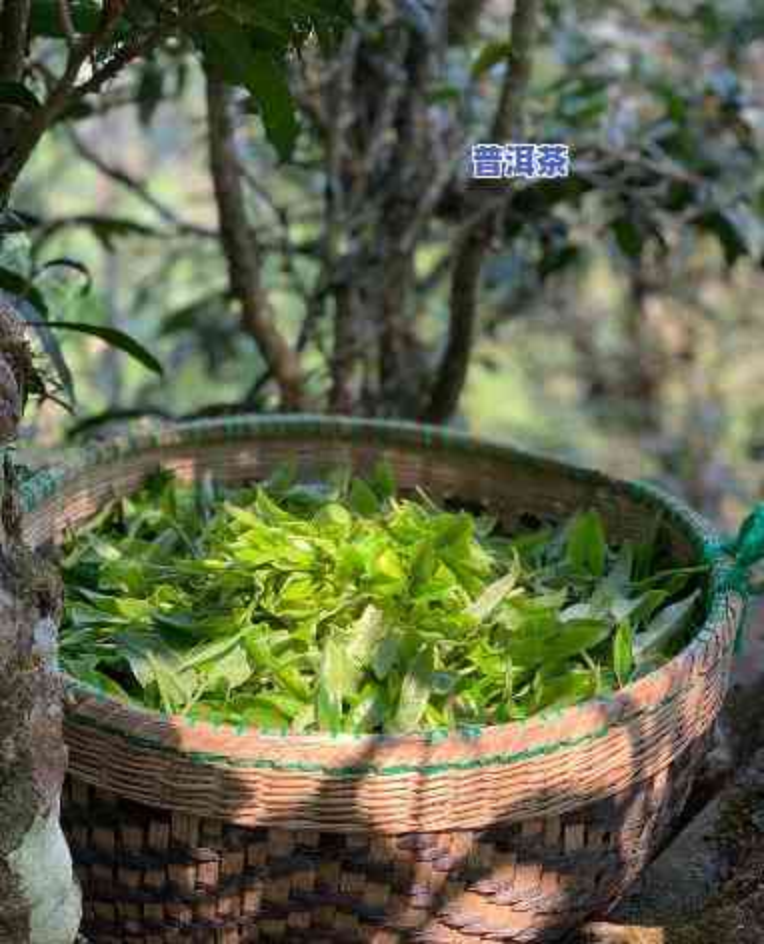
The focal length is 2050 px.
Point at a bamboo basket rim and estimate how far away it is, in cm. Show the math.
Location: (467, 739)
Opposite edges: (23, 505), (719, 649)
Span in pixels = sqrt((719 - 23)^2 + (649 - 505)^2) = 711 px
True span ≈ 37.3 cm
Depth = focal length * true span / span in pixels = 2050 * 37.3 / 711 = 107.5 cm
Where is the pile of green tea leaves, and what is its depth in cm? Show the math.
Location: (361, 605)
Opposite edges: (67, 599), (697, 623)
Span in pixels = sqrt((697 - 67)^2 + (623 - 599)^2) = 630 px
True span ≈ 36.6 cm
Depth = focal length * true span / span in pixels = 2050 * 36.6 / 630 = 119.1 cm
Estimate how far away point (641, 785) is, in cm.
109.6
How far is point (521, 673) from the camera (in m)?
1.150
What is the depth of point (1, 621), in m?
0.937
